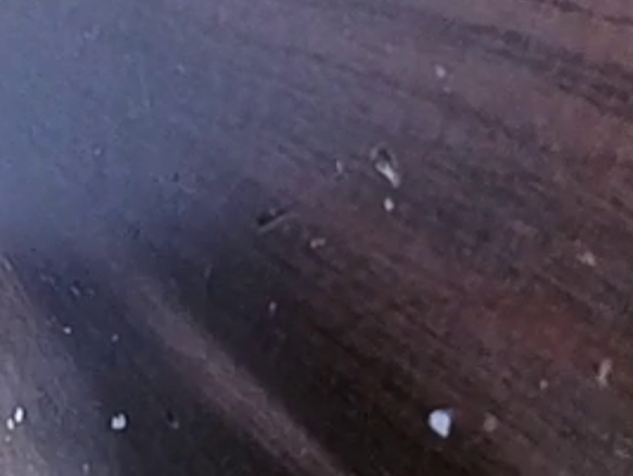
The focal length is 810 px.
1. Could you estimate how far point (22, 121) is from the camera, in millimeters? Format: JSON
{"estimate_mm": 162}
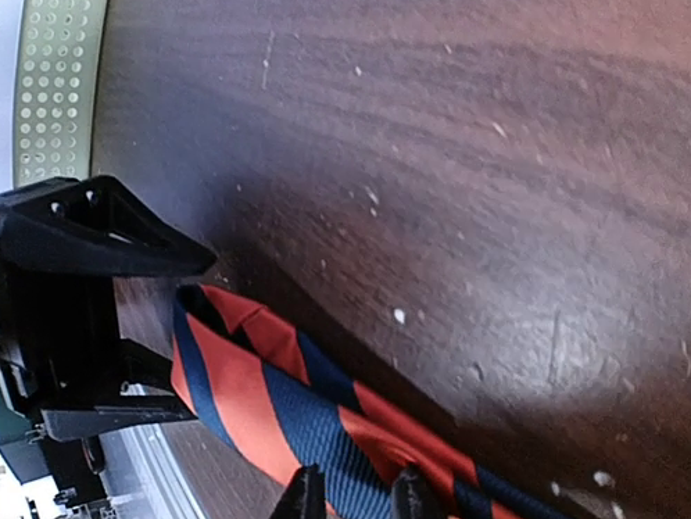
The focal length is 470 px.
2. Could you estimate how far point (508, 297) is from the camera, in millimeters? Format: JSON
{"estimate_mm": 81}
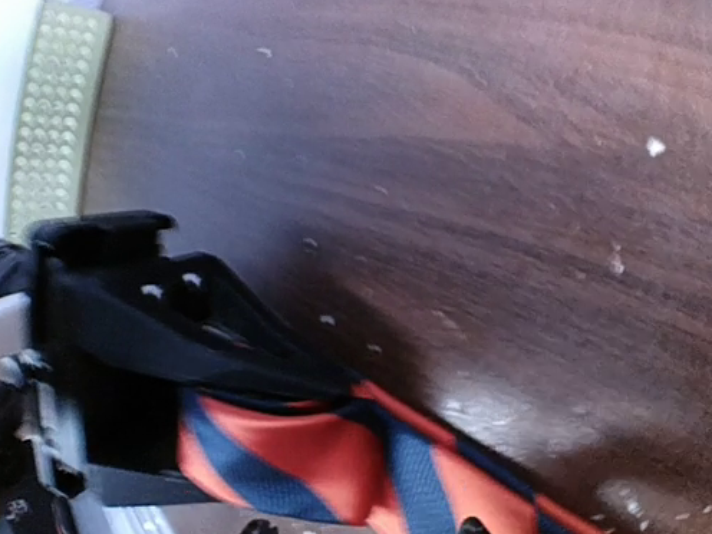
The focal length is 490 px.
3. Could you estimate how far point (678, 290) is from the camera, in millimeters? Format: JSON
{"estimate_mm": 81}
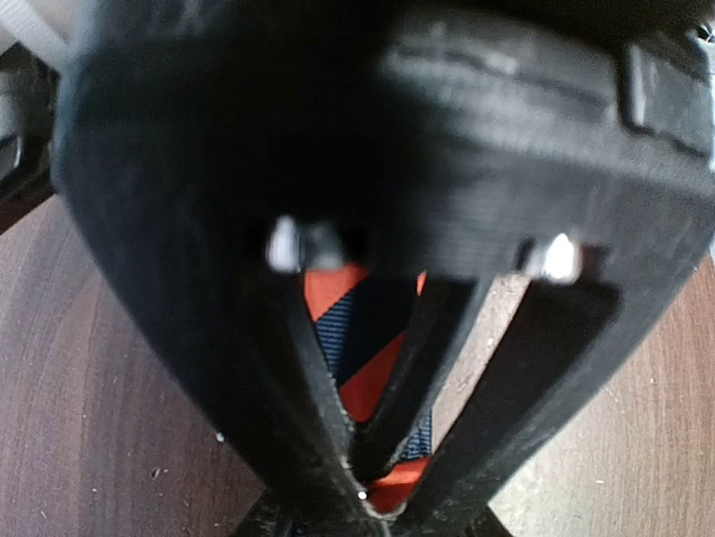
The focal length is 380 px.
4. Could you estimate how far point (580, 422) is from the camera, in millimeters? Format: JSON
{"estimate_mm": 105}
